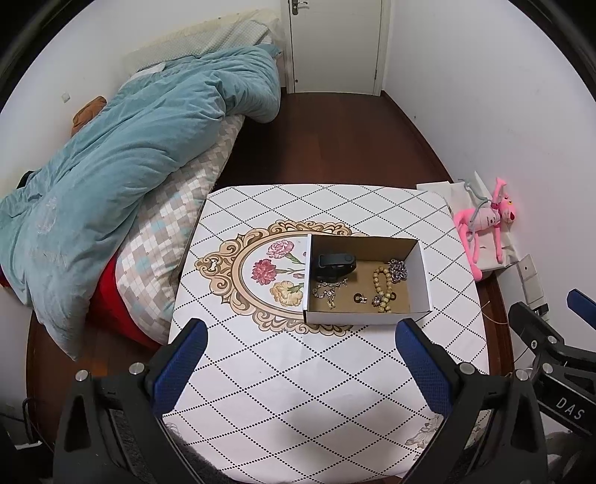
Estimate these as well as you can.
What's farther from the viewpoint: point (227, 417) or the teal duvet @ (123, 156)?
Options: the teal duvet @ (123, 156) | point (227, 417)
the teal duvet @ (123, 156)
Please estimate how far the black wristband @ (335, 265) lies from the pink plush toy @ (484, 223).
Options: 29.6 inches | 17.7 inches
29.6 inches
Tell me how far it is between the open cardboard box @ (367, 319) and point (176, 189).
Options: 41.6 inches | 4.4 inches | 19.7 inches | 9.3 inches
19.7 inches
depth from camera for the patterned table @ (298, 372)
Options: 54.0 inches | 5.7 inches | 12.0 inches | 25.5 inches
12.0 inches
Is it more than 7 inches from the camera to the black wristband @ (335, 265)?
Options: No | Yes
Yes
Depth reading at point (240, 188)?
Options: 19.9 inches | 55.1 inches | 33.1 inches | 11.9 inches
19.9 inches
